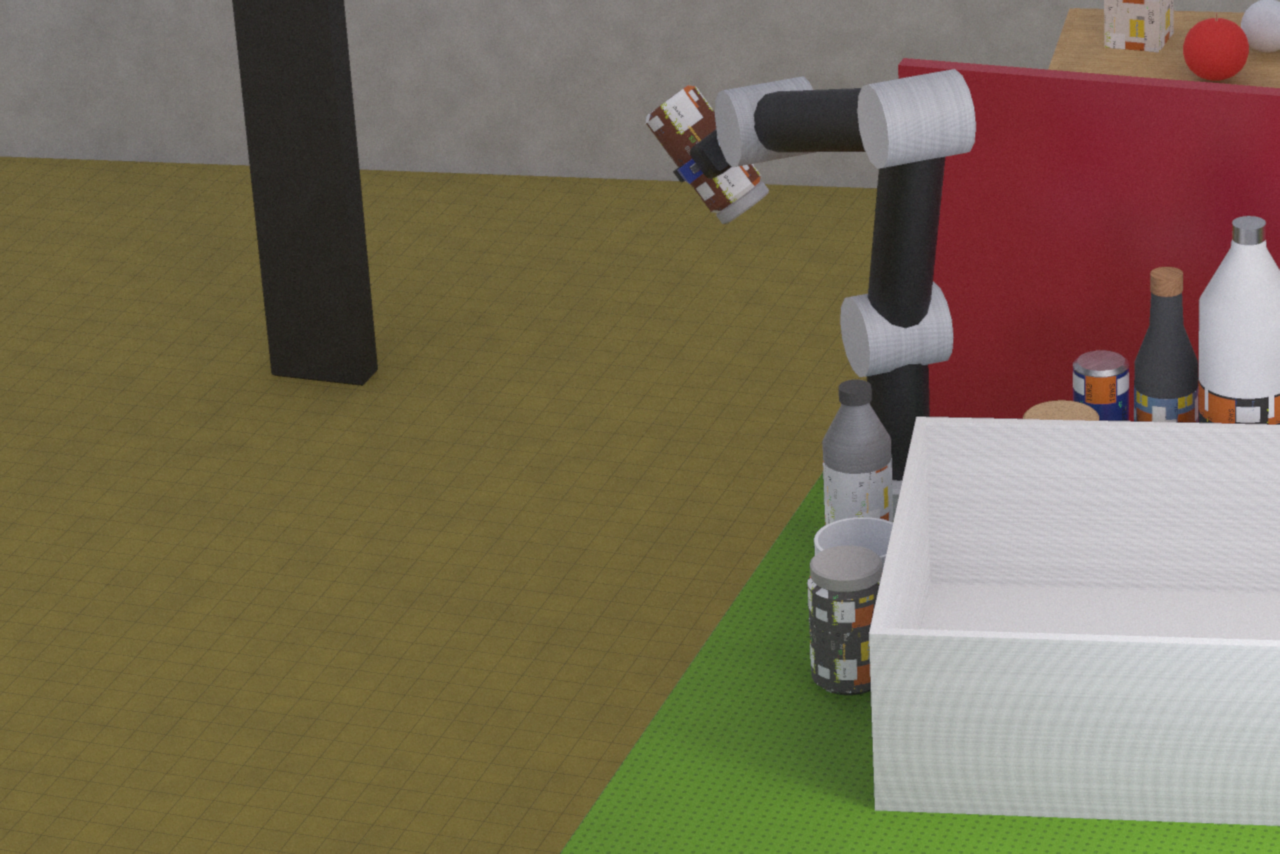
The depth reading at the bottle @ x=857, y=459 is 3.7 m.
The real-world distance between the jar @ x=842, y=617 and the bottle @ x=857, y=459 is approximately 0.2 m.
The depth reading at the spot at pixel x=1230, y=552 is 3.7 m.
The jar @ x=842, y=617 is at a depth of 3.5 m.
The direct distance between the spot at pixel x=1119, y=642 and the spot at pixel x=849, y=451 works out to 0.5 m.
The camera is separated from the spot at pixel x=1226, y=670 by 3.3 m.
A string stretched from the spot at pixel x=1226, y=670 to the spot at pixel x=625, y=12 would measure 3.6 m.
